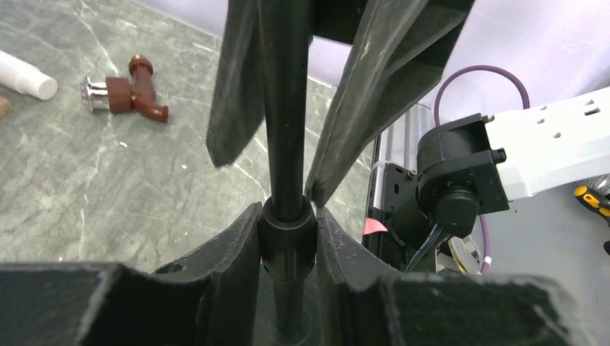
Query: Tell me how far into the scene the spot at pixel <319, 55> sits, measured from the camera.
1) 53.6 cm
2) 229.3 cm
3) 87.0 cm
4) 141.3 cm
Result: 1) 53.6 cm
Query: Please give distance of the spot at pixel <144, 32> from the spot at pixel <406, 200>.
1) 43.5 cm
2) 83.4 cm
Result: 1) 43.5 cm
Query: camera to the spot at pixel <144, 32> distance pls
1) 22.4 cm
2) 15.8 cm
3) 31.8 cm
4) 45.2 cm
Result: 4) 45.2 cm
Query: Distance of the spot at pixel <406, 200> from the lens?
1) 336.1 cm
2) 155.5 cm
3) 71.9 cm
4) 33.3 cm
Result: 4) 33.3 cm
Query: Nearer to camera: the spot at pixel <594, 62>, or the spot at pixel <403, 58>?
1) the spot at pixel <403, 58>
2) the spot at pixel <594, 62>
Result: 1) the spot at pixel <403, 58>
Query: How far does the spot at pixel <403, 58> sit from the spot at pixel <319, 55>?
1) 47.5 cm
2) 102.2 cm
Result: 1) 47.5 cm
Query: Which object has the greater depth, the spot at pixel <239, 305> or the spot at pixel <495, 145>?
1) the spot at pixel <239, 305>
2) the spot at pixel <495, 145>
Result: 2) the spot at pixel <495, 145>
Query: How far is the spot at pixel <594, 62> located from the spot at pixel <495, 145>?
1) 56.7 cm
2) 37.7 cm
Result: 2) 37.7 cm
